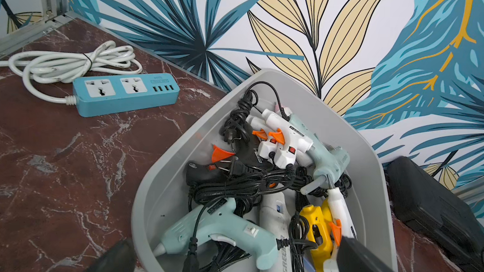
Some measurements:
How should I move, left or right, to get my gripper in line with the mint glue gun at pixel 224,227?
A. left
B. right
A
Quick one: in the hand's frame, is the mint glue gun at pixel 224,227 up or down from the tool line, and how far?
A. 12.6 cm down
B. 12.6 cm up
A
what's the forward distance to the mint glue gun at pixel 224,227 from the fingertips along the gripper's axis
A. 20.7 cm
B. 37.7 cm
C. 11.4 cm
C
